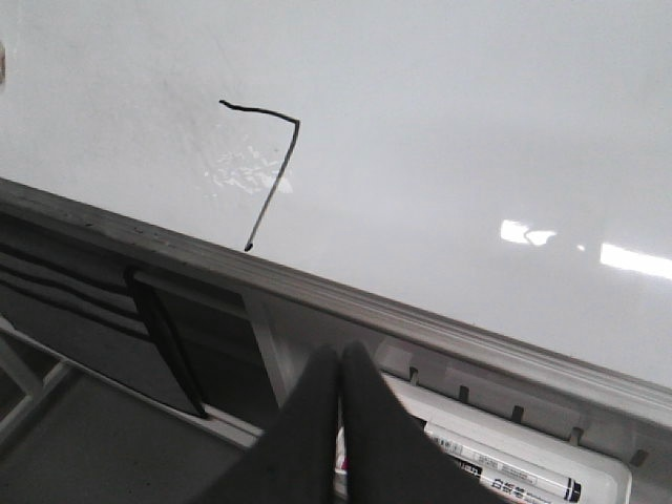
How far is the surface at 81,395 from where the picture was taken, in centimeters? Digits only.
127.3
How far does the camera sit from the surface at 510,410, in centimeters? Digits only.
38.0
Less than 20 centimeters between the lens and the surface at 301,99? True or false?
false
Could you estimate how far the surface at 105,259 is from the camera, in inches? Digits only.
20.0
